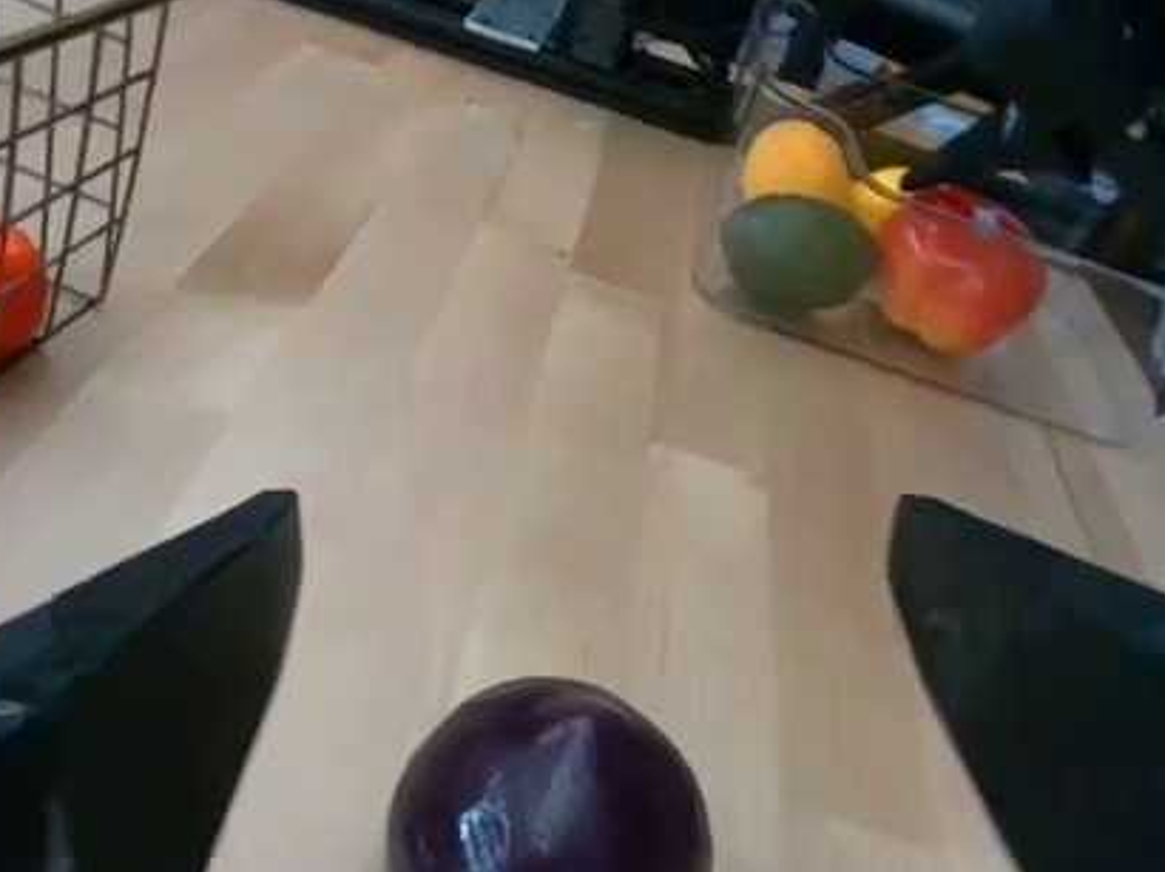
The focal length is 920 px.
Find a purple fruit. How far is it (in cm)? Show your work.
Position in the image: (549, 782)
Opposite edges: (399, 778), (694, 778)
Apparent size = 694 − 399 = 295 px
Real size ≈ 6.5 cm
Depth = focal length × real size / apparent size = 920 × 6.5 / 295 = 20.3 cm
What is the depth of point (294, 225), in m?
0.409
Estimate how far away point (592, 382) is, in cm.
38.1
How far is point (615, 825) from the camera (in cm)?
18.4
